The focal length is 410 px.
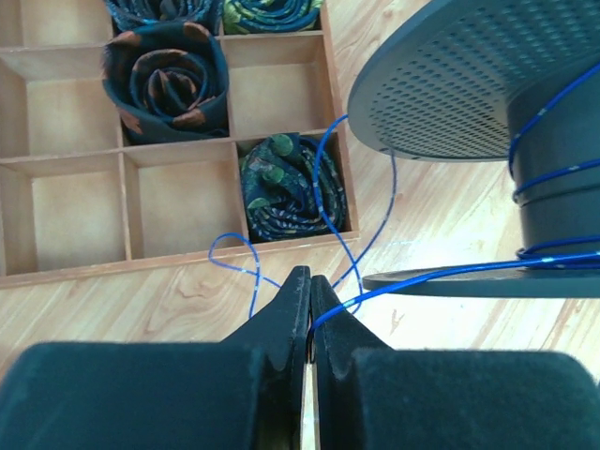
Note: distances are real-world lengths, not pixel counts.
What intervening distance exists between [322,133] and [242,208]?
87 millimetres

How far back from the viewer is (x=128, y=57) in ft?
0.972

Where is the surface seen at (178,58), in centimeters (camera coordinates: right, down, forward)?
(-9.2, -12.7, 31.1)

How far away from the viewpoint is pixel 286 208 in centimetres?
31.0

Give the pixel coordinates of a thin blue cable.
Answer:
(411, 281)

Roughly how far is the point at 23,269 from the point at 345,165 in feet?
0.845

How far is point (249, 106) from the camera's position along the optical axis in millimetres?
365

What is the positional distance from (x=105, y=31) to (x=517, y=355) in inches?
16.40

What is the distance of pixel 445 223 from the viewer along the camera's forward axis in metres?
0.377

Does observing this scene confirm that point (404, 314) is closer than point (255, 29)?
No

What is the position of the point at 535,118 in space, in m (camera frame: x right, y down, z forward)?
(0.081, -0.037, 0.136)

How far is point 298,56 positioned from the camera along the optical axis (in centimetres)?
36.3

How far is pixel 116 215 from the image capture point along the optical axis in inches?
13.42

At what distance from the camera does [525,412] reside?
0.101 feet

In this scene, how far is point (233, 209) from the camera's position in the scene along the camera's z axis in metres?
0.353

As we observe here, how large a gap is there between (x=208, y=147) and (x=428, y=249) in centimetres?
21.5

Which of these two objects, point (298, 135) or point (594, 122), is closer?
point (594, 122)

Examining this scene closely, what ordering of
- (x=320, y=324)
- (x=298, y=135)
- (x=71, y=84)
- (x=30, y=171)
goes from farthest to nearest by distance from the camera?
(x=71, y=84), (x=30, y=171), (x=298, y=135), (x=320, y=324)
